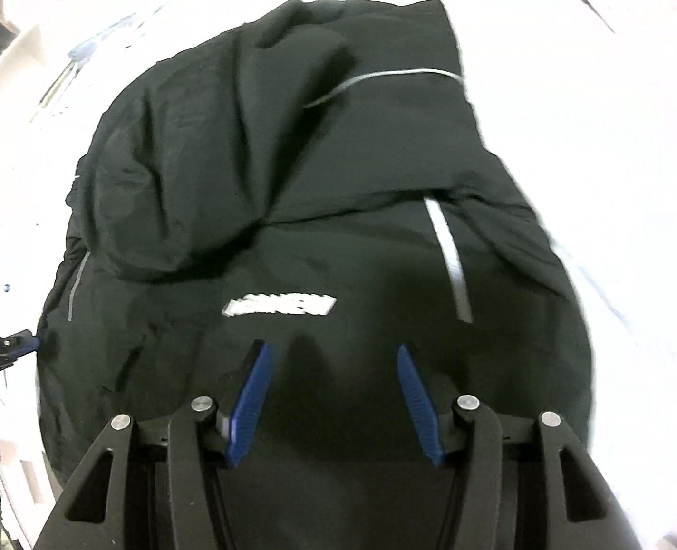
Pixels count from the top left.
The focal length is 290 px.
| large black jacket (x, y) | (338, 194) |
| pixel (577, 265) camera depth | 0.175 metres. |
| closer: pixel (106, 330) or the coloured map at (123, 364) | No coloured map in this image. |
| depth of pixel (203, 417) | 0.069 metres. |
